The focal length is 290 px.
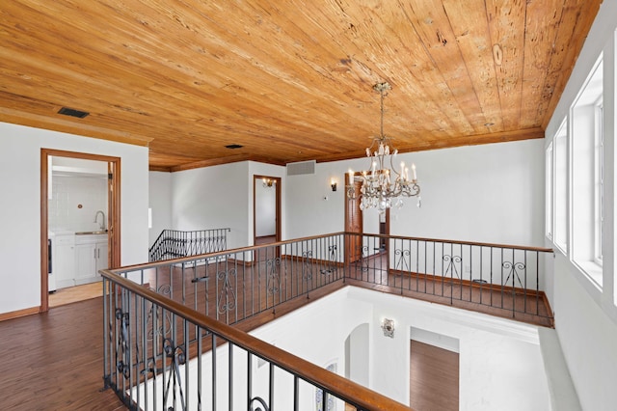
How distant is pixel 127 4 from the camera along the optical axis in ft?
5.27

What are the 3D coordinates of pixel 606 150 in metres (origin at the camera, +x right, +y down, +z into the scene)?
(1.64, -0.30, 1.59)

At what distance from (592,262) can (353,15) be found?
259cm

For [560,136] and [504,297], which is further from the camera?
[504,297]

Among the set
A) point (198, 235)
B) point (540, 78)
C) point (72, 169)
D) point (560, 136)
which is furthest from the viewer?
point (198, 235)

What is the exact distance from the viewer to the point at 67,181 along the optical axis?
6.20 metres

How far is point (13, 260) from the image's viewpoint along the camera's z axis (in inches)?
139

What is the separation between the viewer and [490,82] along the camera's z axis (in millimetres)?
2750

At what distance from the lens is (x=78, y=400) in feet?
6.88

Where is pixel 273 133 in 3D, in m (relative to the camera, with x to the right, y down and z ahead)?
(-0.56, -1.15, 4.60)

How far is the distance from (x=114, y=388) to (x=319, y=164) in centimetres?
562

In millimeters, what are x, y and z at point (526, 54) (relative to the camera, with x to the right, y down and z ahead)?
(1685, -1165, 2225)

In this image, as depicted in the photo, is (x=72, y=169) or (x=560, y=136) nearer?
(x=560, y=136)

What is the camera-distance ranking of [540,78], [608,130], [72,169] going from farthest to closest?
[72,169] → [540,78] → [608,130]

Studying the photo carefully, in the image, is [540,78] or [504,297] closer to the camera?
[540,78]

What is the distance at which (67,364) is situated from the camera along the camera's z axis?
2.56 m

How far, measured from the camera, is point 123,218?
4.50m

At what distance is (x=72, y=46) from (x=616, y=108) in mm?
3301

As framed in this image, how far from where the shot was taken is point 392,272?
577 cm

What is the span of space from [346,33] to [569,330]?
3251 mm

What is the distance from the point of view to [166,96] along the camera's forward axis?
9.88 ft

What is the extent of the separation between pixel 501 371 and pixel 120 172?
22.5 feet

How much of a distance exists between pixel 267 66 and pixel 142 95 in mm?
1497
